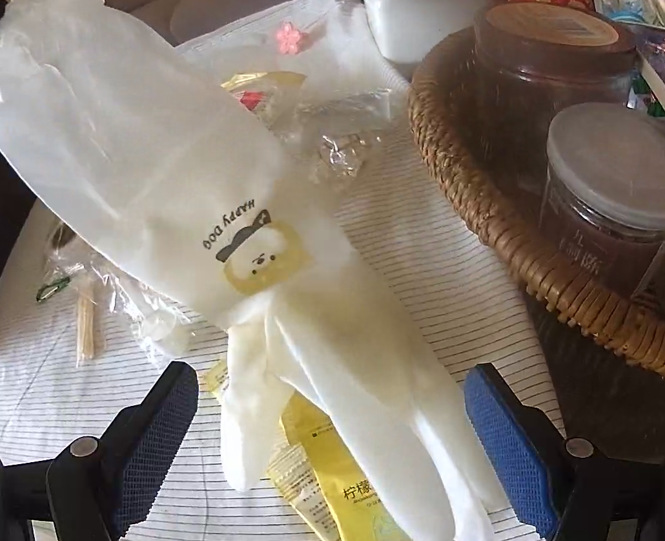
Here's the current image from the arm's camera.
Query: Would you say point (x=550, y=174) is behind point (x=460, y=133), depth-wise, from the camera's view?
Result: no
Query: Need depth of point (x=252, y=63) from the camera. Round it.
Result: 18 inches
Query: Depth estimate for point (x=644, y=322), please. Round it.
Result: 4 inches
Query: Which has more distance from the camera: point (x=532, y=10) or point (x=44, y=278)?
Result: point (x=44, y=278)
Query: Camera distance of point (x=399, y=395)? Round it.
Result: 6 inches
